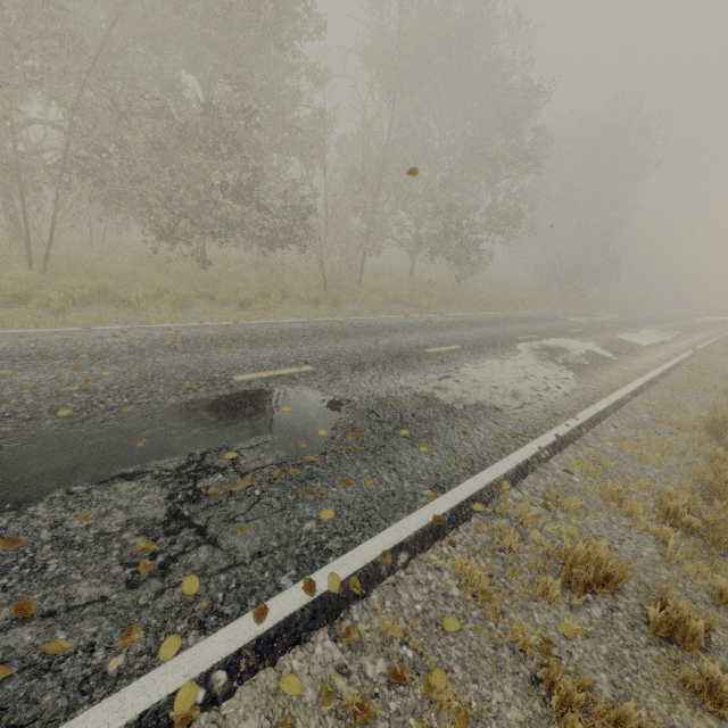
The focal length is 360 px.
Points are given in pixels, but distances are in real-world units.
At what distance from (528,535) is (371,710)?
2450mm

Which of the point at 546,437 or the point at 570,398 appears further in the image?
the point at 570,398

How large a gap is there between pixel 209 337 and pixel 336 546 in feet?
19.3

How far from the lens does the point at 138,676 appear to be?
2.11 m

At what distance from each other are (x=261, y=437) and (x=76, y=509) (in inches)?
72.3

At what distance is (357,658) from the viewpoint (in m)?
2.51

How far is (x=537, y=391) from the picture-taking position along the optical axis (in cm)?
777

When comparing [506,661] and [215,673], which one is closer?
[215,673]

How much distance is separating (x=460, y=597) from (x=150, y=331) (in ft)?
24.4

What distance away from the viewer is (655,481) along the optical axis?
5.44 metres

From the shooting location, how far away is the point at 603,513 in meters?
4.51

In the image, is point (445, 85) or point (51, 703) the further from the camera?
point (445, 85)

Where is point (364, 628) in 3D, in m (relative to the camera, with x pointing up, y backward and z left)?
(-1.93, -2.66, 0.00)

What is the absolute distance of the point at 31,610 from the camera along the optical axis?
229 centimetres

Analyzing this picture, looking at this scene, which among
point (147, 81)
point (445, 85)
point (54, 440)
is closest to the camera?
point (54, 440)

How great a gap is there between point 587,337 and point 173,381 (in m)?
15.5

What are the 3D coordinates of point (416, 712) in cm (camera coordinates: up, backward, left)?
(-220, -229, -33)

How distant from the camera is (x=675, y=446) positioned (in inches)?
256

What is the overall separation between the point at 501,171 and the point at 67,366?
22.7 metres

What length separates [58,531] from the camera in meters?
2.82

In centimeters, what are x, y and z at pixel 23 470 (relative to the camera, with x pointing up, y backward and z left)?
(-97, -332, 310)

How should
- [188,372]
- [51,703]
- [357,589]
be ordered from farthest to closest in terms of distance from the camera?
1. [188,372]
2. [357,589]
3. [51,703]
